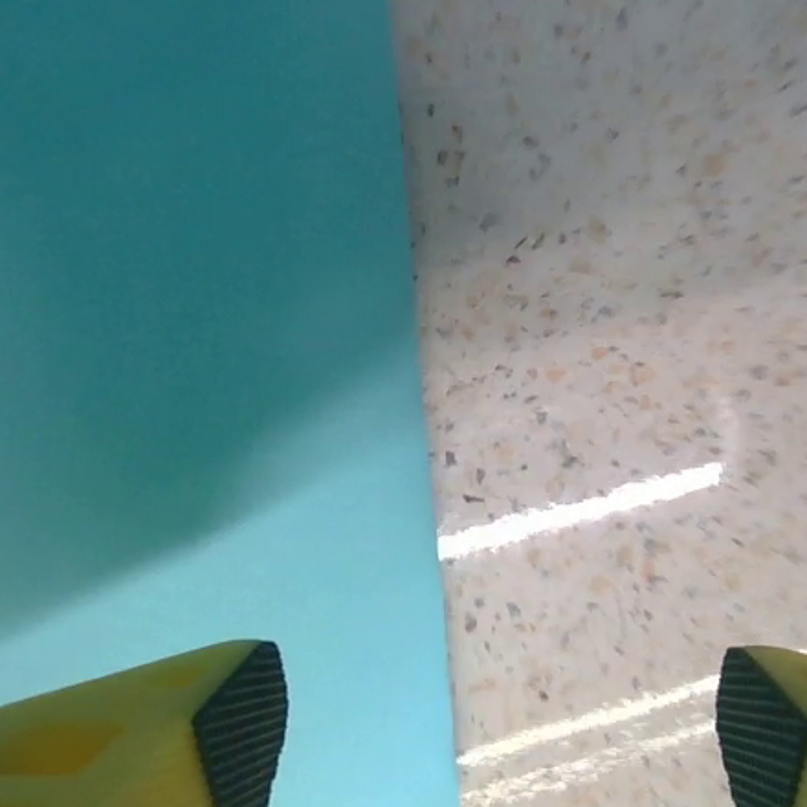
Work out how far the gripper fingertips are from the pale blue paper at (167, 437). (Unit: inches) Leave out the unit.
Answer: 3.0
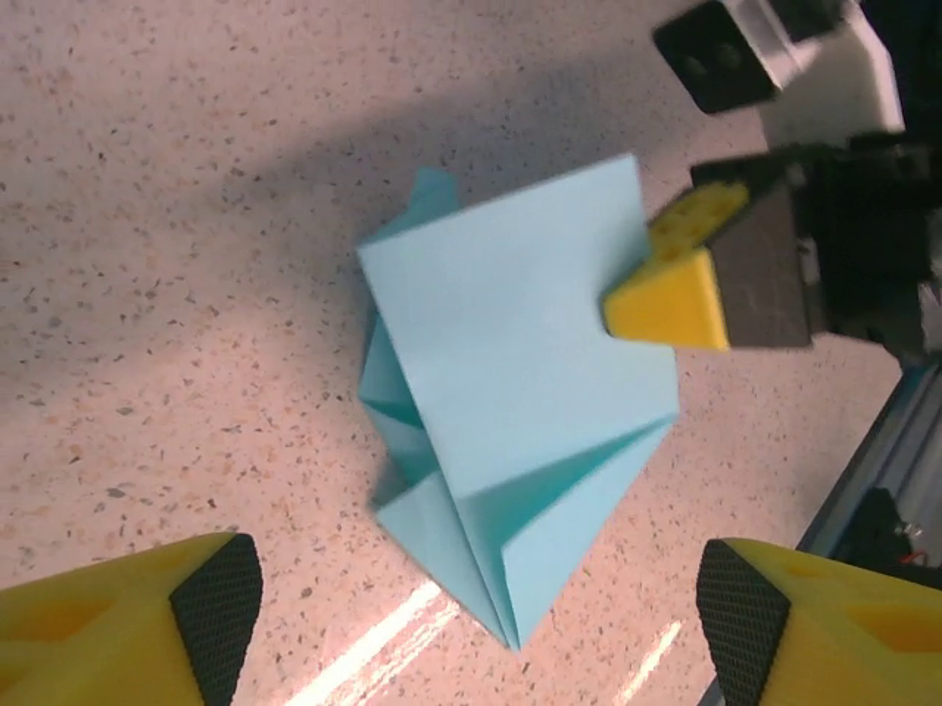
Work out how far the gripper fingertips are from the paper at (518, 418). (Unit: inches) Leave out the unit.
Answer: 4.1
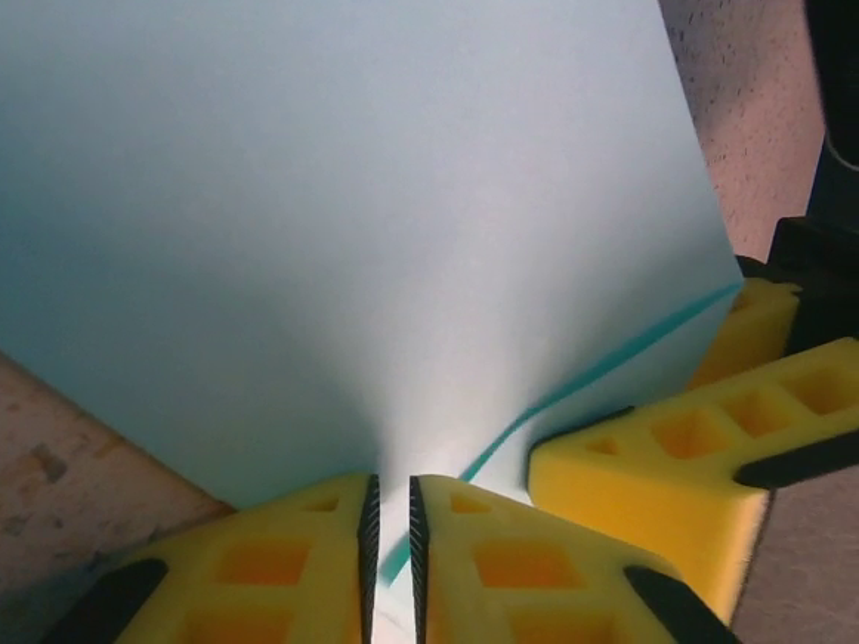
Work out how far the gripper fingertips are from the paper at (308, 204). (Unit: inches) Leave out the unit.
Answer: 2.0
